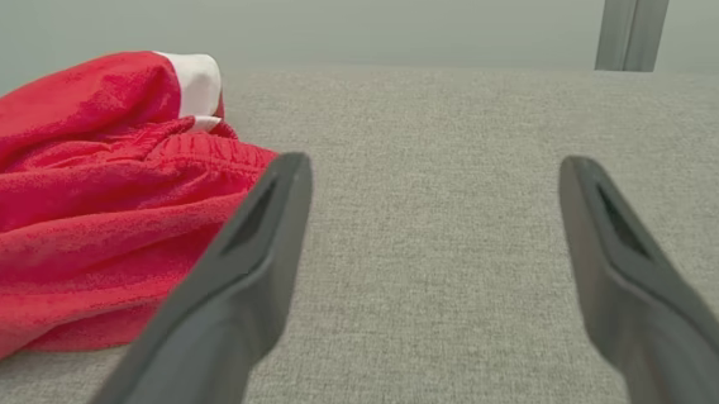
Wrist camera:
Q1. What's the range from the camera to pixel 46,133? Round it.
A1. 12 in or so.

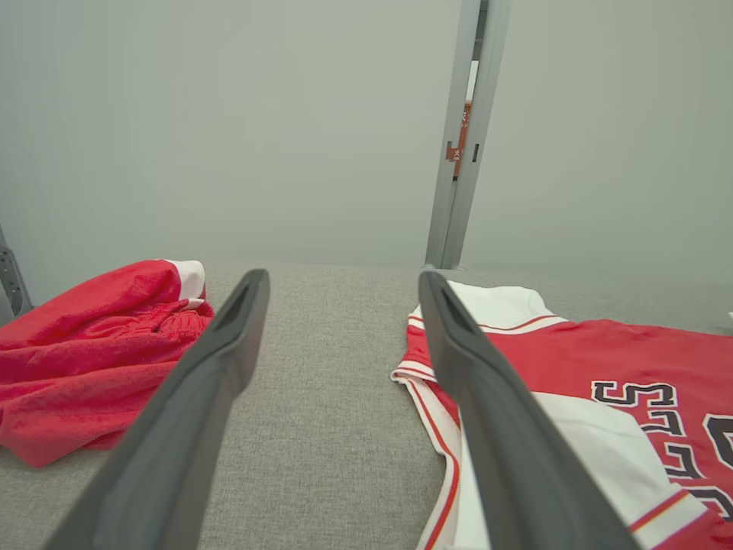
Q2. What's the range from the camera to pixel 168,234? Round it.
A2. 30 in or so.

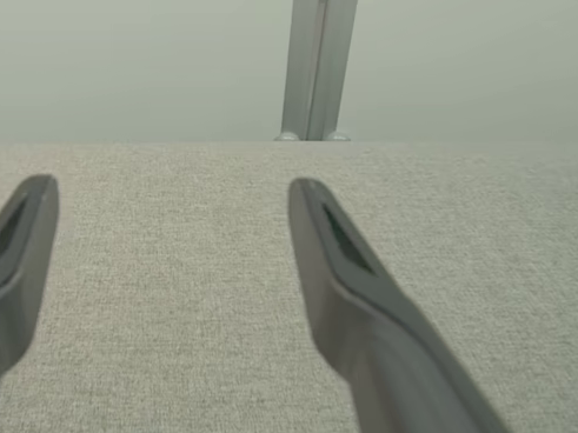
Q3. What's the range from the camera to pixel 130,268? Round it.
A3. 12 in or so.

